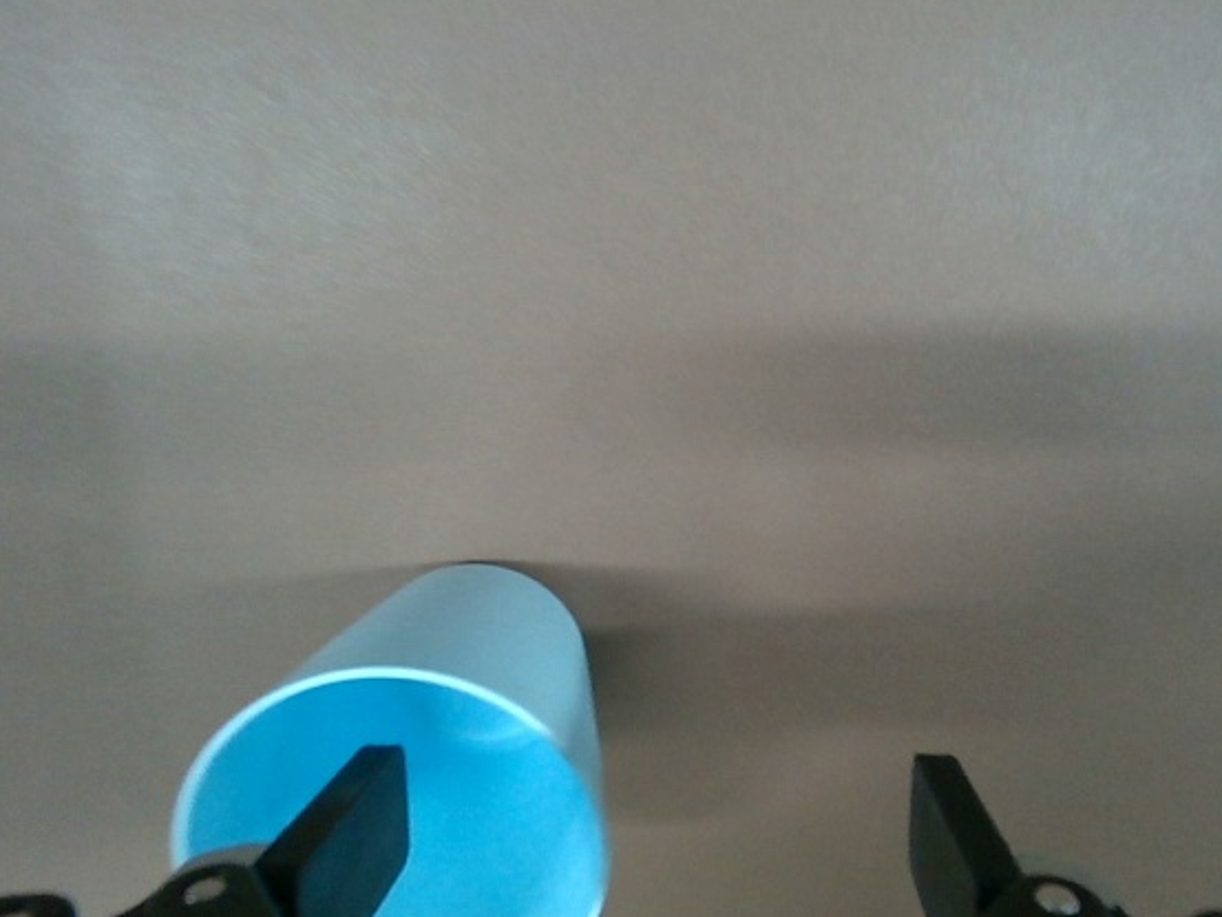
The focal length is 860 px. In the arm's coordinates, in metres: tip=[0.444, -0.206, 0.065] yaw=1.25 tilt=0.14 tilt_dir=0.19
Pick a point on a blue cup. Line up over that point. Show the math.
Blue cup: at (465, 670)
Going straight down, the gripper lands at: (658, 645)
Gap right in the image ≈ -0.034 m
Gap up in the image ≈ 0.029 m (measured in the arm's xy plane; from this camera angle, the point appears below the landing spot)
Image right, in the arm's axes = (cos(yaw), sin(yaw)) = (cos(1.25), sin(1.25)) = (0.315, 0.949)
Image up, in the arm's axes = (-sin(yaw), cos(yaw)) = (-0.949, 0.315)
Move = gap right * image right + gap up * image up = -0.034 * (0.315, 0.949) + 0.029 * (-0.949, 0.315) = (-0.038, -0.023) m
Target = tip + move = (0.444, -0.206) + (-0.038, -0.023) = (0.406, -0.229) m
Distance to move = sqrt((-0.038)^2 + (-0.023)^2) = 0.044 m
Already lined up (within 0.02 m)? 0.044 >= 0.02, so no
